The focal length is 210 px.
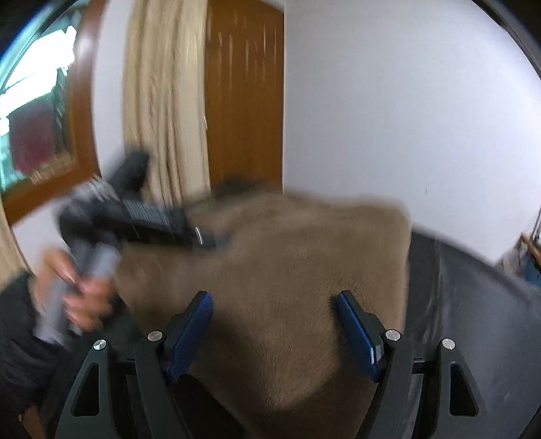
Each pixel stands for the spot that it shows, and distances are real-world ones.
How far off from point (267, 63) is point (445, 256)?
1.716 metres

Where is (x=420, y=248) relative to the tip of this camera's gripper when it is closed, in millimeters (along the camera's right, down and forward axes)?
(295, -17, 228)

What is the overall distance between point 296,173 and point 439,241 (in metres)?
1.550

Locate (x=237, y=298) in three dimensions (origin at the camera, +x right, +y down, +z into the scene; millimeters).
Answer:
(-23, 36, 123)

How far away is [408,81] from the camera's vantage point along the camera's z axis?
91.1 centimetres

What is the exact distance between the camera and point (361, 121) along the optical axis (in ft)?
4.208

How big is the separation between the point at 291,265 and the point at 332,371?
7.2cm

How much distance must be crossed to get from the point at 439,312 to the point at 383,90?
1523 millimetres

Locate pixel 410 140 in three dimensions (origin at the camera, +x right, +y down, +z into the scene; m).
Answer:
(0.948, -0.694, 1.131)

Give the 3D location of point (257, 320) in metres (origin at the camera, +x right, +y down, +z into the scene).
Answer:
(-0.010, 0.045, 0.111)

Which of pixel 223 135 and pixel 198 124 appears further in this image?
pixel 223 135

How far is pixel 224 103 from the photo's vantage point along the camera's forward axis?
3.706ft

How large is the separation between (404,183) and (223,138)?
1.315m

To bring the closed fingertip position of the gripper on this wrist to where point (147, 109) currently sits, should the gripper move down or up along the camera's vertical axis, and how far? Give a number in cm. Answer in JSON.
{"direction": "up", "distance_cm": 63.0}

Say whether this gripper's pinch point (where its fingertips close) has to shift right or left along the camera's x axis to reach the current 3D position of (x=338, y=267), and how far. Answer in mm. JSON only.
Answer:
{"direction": "right", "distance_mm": 40}

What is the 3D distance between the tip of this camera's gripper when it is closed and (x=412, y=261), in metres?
0.315

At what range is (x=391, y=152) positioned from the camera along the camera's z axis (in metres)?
1.261

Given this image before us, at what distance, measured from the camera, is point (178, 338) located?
0.072 m

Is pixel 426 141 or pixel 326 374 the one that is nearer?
pixel 326 374

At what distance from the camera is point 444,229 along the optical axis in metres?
1.216

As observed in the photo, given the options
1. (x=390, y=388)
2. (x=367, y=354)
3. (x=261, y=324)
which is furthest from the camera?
(x=261, y=324)

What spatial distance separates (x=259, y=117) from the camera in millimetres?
1416

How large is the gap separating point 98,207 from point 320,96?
173.1cm

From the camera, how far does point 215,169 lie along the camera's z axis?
50.82 inches

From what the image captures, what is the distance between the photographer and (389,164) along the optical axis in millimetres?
1311

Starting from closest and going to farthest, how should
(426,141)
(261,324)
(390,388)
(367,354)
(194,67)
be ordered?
1. (390,388)
2. (367,354)
3. (261,324)
4. (194,67)
5. (426,141)

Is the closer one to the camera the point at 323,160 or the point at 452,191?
the point at 452,191
